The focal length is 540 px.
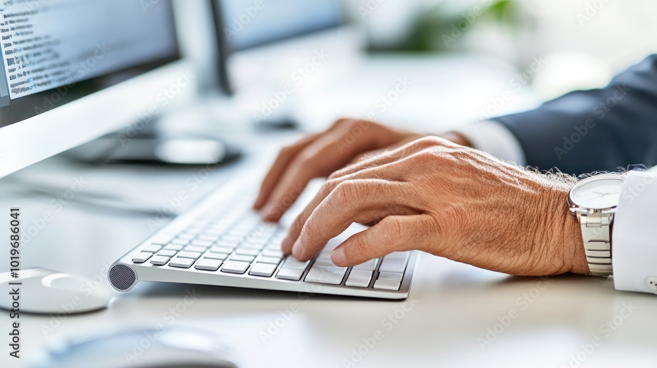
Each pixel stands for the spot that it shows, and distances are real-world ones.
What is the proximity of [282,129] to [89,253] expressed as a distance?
0.62 m

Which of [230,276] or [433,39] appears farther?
[433,39]

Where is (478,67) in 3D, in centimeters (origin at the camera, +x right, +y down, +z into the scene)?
(48, -37, 172)

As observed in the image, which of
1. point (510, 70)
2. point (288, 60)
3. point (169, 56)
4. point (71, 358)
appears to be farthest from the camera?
point (510, 70)

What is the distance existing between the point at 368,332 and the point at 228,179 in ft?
1.51

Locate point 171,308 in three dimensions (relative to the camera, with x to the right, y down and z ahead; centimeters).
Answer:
(-14, 11, 48)

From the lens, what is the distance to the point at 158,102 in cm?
83

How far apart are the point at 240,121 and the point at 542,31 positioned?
4.89 ft

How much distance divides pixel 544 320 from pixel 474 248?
90mm

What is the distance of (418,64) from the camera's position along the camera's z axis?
185cm

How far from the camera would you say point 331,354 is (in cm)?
40

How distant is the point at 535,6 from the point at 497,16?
21 cm

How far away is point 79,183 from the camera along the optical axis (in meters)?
0.83

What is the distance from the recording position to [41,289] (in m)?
0.47

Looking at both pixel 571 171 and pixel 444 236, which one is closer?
pixel 444 236

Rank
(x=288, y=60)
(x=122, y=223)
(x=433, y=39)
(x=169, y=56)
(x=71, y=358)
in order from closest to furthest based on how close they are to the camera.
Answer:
(x=71, y=358), (x=122, y=223), (x=169, y=56), (x=288, y=60), (x=433, y=39)

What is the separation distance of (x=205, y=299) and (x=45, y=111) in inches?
10.2

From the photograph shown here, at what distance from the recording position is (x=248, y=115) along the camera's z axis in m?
1.24

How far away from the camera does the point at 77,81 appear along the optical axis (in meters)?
0.63

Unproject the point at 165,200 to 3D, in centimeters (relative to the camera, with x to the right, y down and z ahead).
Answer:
(-23, 2, 78)

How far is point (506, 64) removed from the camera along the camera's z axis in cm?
187

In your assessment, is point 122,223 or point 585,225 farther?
point 122,223

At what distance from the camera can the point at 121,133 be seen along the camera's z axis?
979 millimetres
